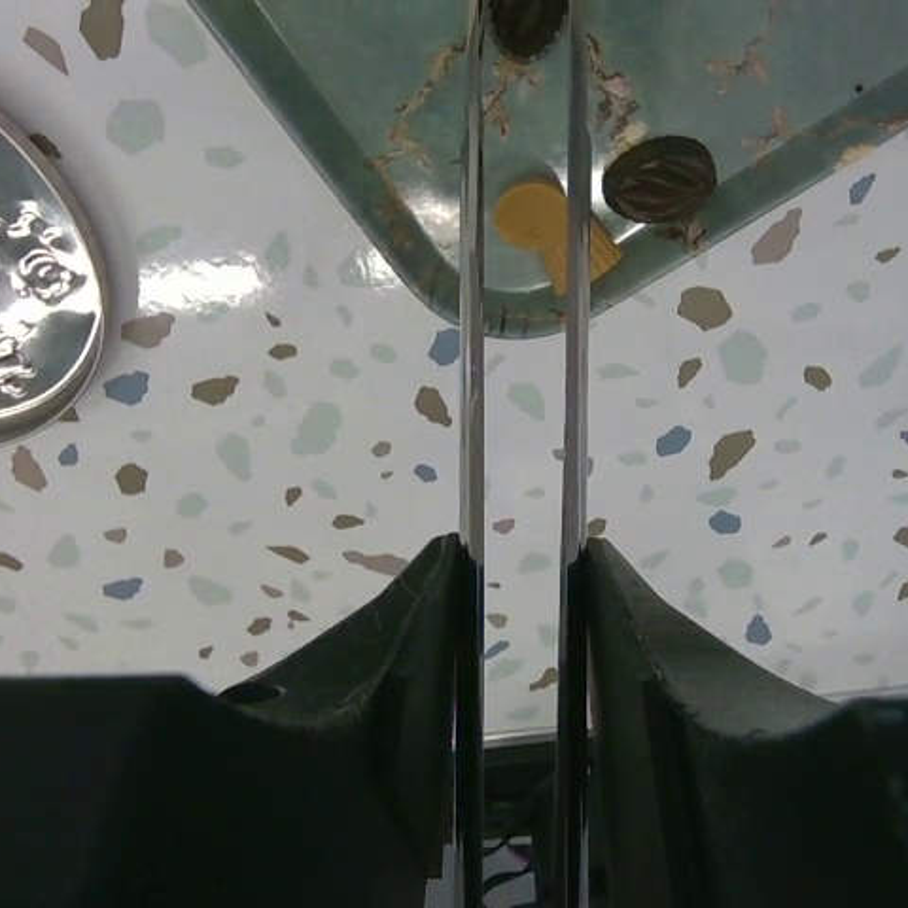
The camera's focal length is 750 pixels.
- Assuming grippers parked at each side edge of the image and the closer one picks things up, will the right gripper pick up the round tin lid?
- no
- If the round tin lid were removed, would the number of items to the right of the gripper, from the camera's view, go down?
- no
